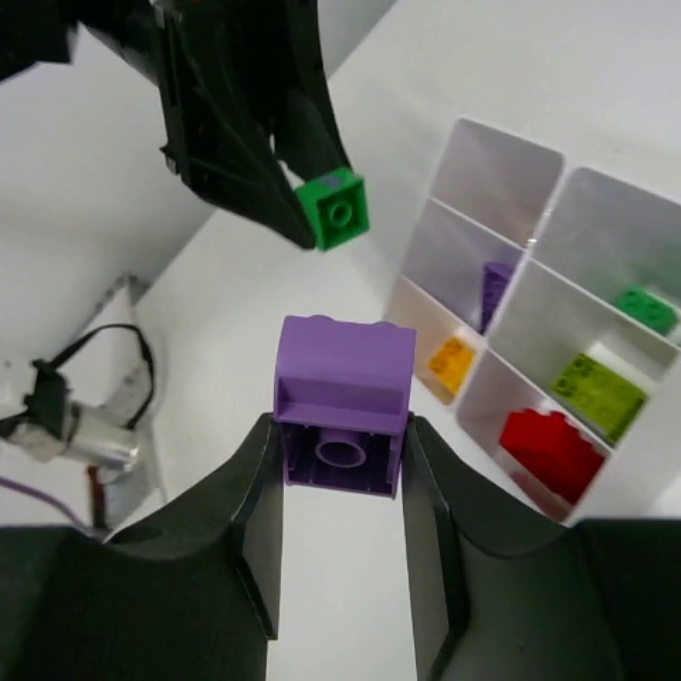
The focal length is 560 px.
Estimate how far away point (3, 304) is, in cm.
88.4
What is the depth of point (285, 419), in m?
0.129
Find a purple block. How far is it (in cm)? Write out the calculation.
Pixel: (344, 372)
Edges: (274, 398), (408, 411)
Span in pixels = √((408 - 274)² + (411 - 398)²) = 135 px
Real span ≈ 3.1 cm
Distance = focal length · real span / span in pixels = 560 · 3.1 / 135 = 12.9 cm
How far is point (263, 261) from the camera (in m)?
0.665
